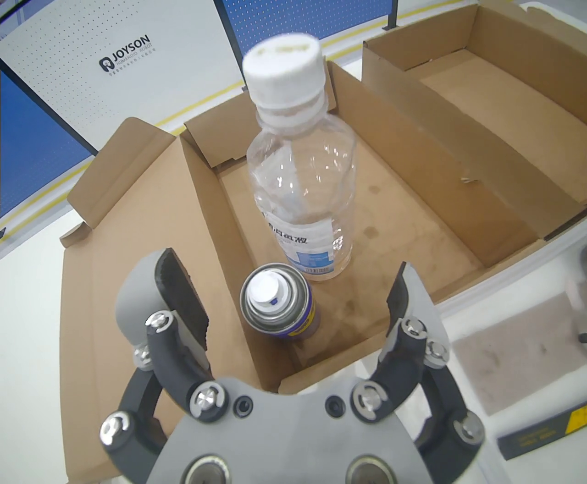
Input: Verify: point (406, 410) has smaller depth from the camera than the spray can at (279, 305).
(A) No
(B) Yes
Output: (A)
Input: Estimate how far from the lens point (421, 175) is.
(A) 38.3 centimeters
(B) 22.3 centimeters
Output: (B)
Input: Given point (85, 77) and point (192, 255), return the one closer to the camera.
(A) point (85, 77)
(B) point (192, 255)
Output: (B)
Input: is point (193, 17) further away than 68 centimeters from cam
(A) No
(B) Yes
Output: (B)
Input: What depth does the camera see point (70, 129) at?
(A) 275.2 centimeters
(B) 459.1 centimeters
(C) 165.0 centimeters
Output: (C)
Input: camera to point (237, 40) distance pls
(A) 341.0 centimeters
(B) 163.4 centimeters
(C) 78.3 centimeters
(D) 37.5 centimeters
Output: (B)
